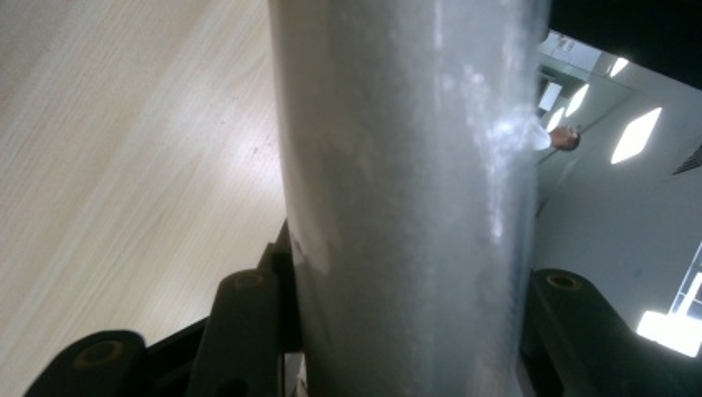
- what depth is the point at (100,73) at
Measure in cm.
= 16.1
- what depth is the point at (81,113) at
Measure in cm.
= 16.2
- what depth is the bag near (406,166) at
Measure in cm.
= 6.0
